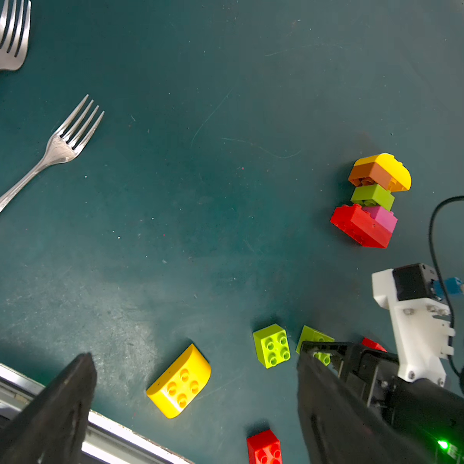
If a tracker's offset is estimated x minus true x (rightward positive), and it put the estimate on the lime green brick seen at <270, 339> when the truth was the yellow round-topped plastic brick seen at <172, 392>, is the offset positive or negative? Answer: positive
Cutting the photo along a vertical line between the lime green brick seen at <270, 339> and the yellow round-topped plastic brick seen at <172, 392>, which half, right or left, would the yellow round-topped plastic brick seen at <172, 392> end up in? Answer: left
